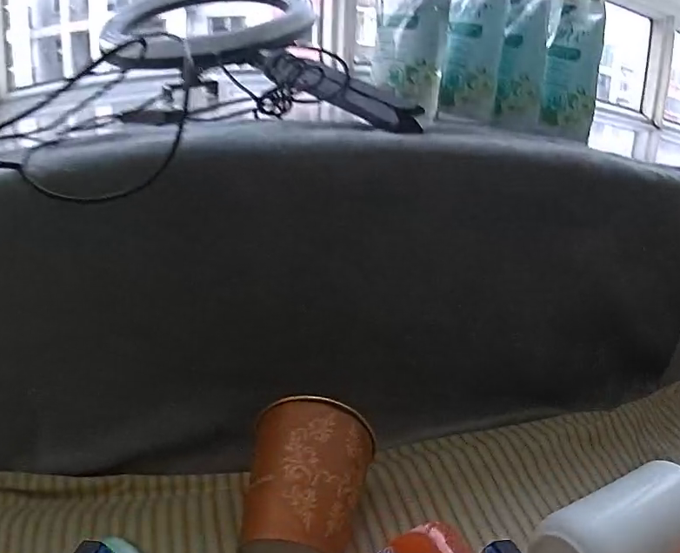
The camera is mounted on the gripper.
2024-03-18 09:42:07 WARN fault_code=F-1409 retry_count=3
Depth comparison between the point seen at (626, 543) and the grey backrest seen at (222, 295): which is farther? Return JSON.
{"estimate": "grey backrest"}
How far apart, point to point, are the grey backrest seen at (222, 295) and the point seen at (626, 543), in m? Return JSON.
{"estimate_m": 0.272}
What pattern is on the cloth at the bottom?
It has narrow stripes.
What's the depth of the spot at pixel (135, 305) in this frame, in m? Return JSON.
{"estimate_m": 0.315}
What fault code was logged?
The logged fault code is F-1409.
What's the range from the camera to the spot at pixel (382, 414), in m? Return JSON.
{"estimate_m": 0.402}
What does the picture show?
A brown cup-like container with a floral design lies on a striped cloth in front of a grey fabric-covered surface, with a ring light, cables and green-and-white packages by the windows behind.
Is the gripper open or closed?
It looks open.
